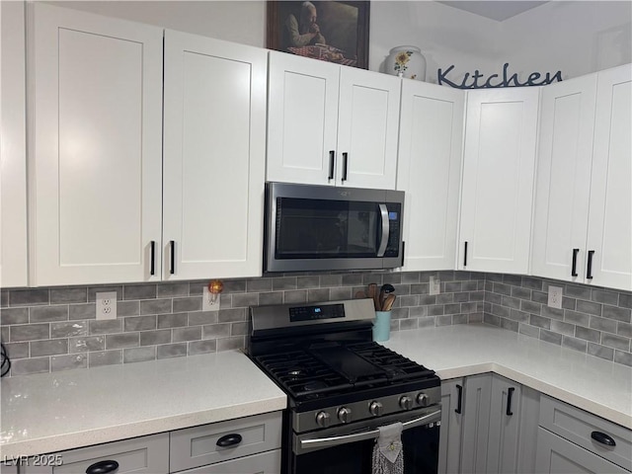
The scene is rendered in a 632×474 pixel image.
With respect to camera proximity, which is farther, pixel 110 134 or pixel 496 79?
pixel 496 79

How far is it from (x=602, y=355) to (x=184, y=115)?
2366 mm

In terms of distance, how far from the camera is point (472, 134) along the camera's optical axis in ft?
8.07

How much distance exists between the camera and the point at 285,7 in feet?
7.57

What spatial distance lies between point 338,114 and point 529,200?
113 centimetres

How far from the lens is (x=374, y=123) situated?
218 centimetres

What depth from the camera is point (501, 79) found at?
2.90 metres

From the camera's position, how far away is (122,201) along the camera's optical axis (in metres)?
1.71

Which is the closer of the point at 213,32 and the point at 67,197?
the point at 67,197

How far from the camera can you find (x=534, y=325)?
2.70 meters

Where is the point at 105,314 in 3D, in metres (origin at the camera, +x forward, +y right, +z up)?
(1.99, -0.94, -0.34)

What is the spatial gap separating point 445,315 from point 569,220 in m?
1.02

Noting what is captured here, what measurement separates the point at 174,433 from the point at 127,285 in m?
0.74

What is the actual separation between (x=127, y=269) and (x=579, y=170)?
2084mm

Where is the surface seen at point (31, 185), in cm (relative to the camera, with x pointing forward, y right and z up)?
(158, -100, 18)

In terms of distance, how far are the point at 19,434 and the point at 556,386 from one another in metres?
2.04

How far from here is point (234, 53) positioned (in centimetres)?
186

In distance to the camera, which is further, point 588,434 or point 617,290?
point 617,290

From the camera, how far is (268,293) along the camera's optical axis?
2.33 metres

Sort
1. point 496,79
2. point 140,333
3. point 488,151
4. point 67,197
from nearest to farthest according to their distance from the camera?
point 67,197 → point 140,333 → point 488,151 → point 496,79

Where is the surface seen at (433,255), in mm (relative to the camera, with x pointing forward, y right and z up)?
(2422, 633, -99)

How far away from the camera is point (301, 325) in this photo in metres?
2.31

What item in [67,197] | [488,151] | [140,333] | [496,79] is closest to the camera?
[67,197]
